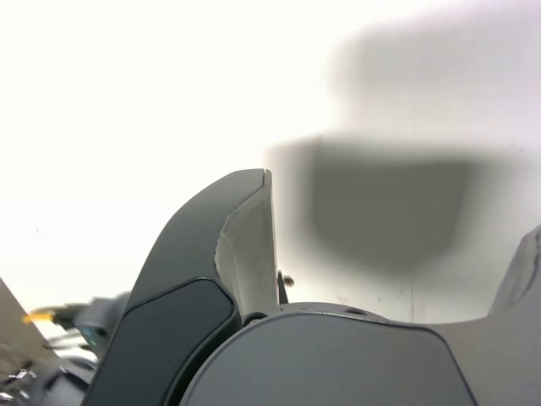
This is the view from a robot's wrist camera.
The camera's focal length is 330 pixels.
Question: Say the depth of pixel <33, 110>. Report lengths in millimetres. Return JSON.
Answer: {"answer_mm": 223}

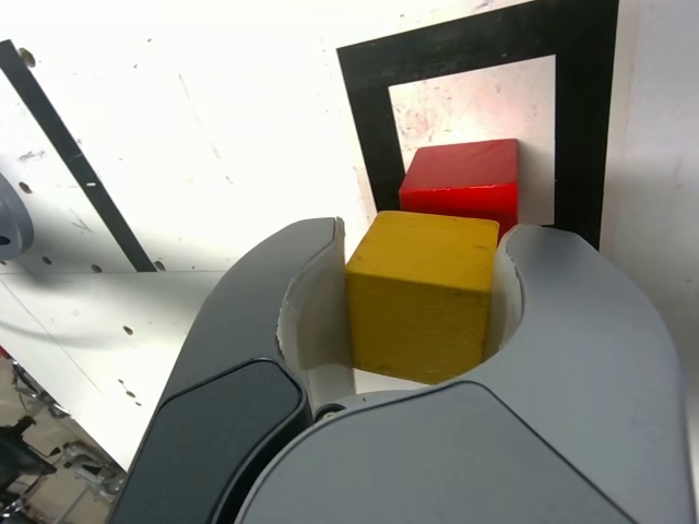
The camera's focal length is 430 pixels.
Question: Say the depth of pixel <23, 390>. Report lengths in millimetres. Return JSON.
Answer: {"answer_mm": 2478}

